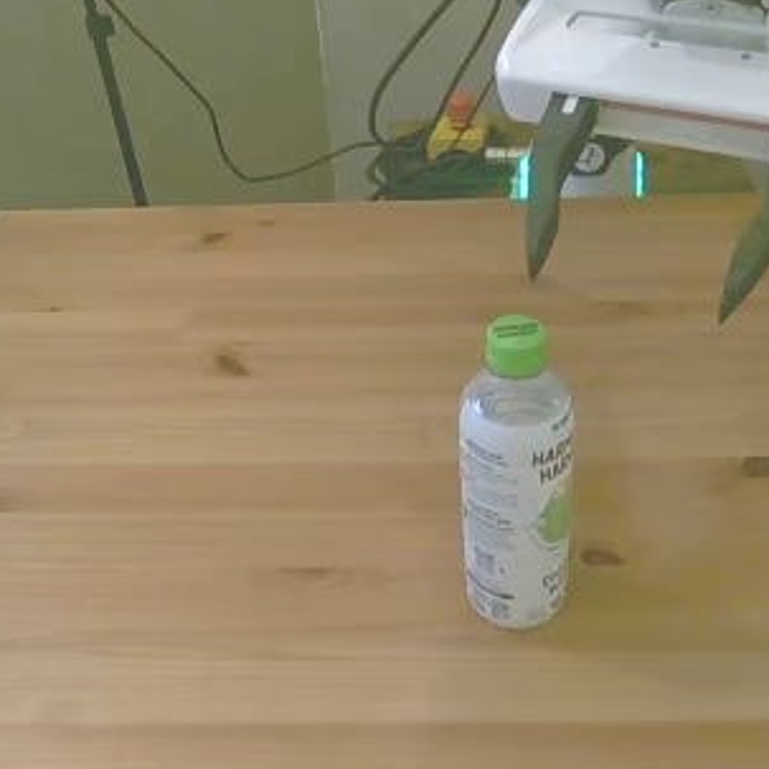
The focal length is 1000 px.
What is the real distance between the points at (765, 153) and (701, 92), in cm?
4.4
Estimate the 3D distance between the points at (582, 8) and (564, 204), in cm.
11.9
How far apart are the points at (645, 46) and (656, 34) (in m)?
0.013
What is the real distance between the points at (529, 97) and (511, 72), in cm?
1.6
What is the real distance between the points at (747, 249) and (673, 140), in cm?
9.1
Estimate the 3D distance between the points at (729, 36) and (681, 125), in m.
0.050
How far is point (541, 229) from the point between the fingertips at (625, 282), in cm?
4.6
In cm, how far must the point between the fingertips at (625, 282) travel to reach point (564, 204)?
5.3
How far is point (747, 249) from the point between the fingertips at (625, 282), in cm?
5.4
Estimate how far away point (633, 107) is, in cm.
50.3
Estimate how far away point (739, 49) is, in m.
0.493
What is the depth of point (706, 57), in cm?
49.1
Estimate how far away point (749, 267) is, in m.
0.433
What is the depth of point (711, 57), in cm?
49.0
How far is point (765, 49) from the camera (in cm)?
48.9
